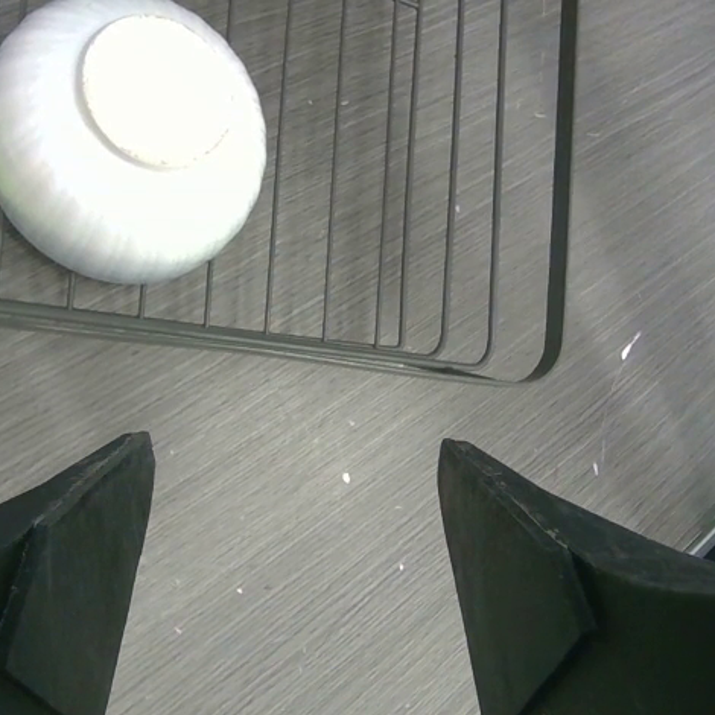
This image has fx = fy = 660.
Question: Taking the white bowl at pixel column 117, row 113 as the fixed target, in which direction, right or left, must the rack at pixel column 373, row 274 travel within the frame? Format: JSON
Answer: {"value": "left"}

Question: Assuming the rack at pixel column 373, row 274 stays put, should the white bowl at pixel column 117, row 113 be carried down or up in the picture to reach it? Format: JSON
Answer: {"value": "down"}

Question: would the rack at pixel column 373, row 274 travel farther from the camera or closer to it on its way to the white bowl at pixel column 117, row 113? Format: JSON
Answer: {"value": "closer"}

